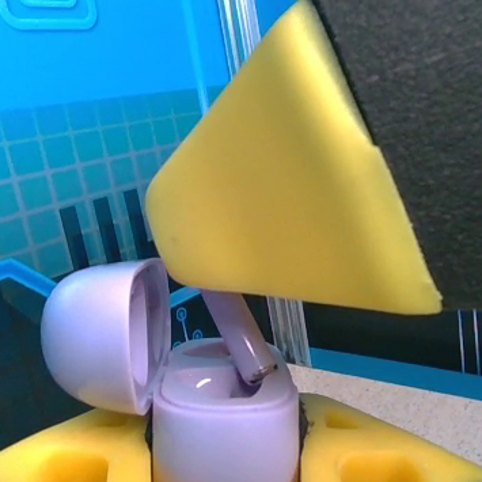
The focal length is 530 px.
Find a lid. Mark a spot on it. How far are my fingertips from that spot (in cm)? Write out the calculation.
Where the fingertips would meet: pixel (227, 426), depth ≈ 9.3 cm
Lid: pixel (102, 340), depth ≈ 7.4 cm
Ahead = object depth - fingertip depth = 7.4 - 9.3 = -1.9 cm
Right of the fingertips ≈ -1.8 cm
Down from the fingertips ≈ -1.9 cm
Distance = √(ahead² + right² + down²) = √((-1.9)² + (-1.8)² + (-1.9)²) = 3.2 cm
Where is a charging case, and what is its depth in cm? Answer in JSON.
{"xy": [223, 451], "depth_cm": 6.9}
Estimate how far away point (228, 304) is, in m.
0.082
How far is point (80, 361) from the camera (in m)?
0.075
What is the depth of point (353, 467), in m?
0.070
